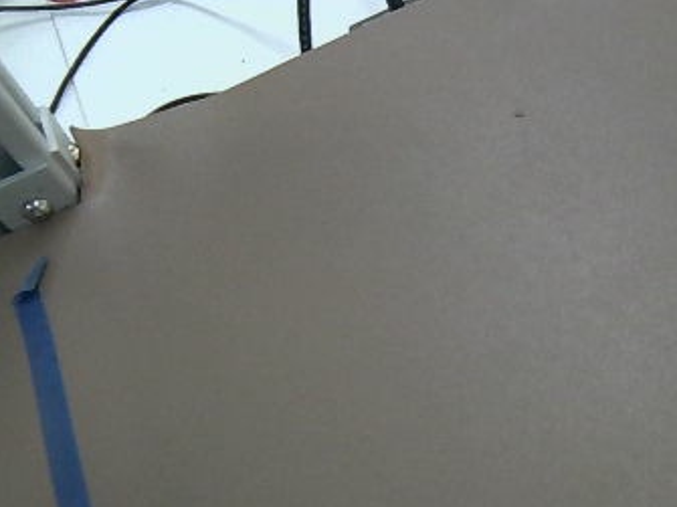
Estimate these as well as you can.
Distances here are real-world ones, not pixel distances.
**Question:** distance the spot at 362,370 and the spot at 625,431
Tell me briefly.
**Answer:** About 8.3 centimetres apart.

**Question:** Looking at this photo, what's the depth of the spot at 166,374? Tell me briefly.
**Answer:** About 31.3 centimetres.

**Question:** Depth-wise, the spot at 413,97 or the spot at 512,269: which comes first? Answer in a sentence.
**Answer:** Pretty sure it's the spot at 512,269.

